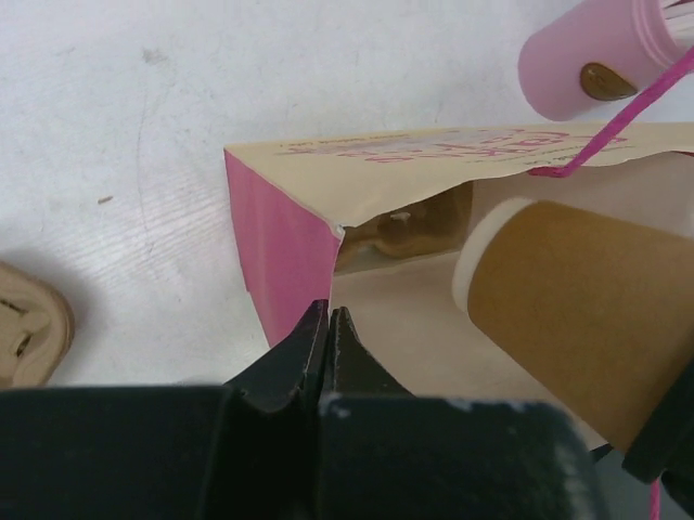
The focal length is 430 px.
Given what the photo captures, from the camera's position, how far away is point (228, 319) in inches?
15.17

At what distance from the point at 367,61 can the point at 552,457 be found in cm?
44.5

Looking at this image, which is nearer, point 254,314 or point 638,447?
point 638,447

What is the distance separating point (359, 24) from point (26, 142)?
1.027ft

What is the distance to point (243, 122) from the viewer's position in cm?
38.6

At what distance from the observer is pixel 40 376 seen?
283 mm

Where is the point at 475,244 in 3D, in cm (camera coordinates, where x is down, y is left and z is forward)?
(-0.9, -5.5, 18.0)

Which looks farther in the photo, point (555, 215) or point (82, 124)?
point (82, 124)

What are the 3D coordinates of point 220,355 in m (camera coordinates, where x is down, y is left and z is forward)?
(0.082, 0.112, 0.384)

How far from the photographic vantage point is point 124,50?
1.169 feet

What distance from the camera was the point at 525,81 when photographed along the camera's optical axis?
464 millimetres

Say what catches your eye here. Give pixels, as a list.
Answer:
- bag (284,255)

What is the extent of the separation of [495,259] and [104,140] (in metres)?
0.335

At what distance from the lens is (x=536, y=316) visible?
15.0cm

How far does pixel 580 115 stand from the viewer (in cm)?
49.0

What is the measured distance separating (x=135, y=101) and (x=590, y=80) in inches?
16.37

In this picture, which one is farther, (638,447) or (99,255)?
(99,255)

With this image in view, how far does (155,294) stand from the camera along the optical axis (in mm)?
367
